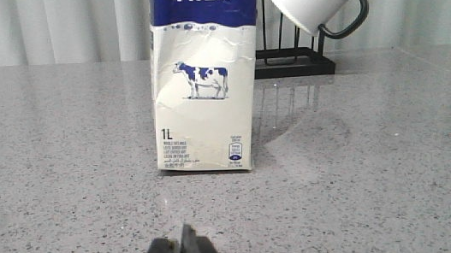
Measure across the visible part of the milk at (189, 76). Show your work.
Real size ~ 7.3 cm
Edges: (151, 76), (254, 76)
Apparent size = 254 - 151 = 103 px
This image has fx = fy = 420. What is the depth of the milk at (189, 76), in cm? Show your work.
Depth = focal length * real size / apparent size = 420 * 7.3 / 103 = 29.8 cm
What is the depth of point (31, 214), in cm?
29.2
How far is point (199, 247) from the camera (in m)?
0.111
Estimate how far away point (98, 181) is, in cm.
33.3
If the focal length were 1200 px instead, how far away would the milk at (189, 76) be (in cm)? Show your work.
Depth = focal length * real size / apparent size = 1200 * 7.3 / 103 = 85.0 cm
